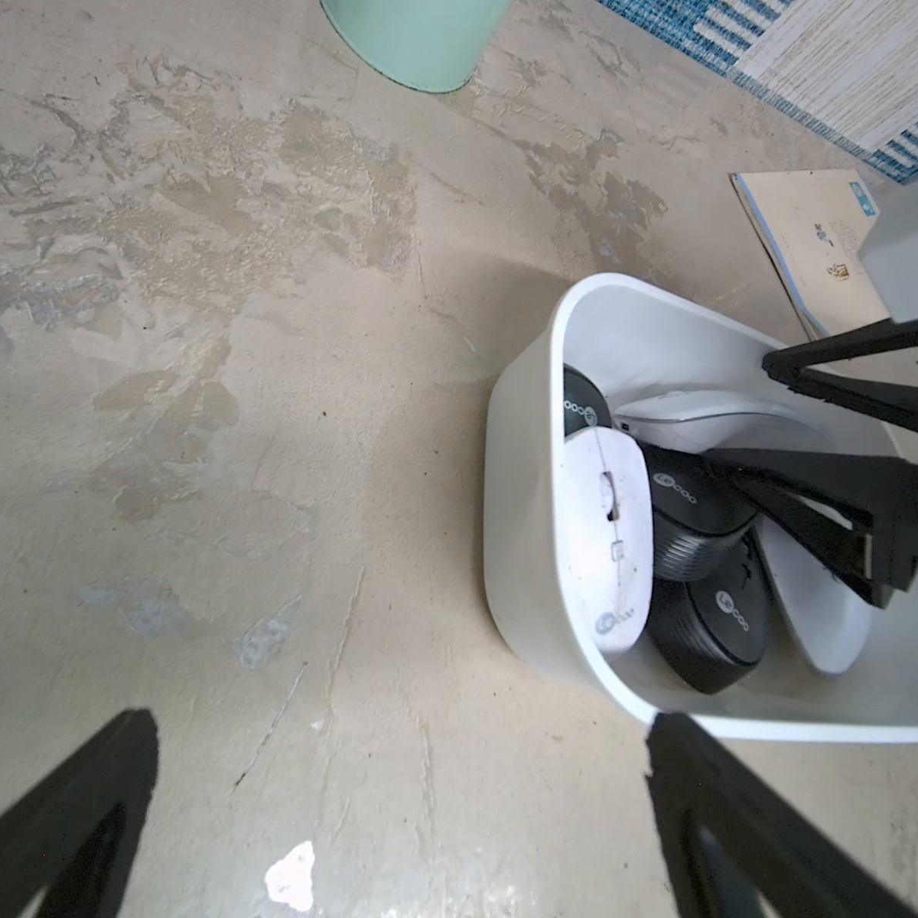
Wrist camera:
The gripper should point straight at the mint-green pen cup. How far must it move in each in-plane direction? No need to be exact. 0 inches right, 6 inches up
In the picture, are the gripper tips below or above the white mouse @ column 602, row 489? Below
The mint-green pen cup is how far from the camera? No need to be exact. 11 inches
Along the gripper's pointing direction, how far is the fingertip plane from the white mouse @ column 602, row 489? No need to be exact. 4 inches
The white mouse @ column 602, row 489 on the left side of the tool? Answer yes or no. No
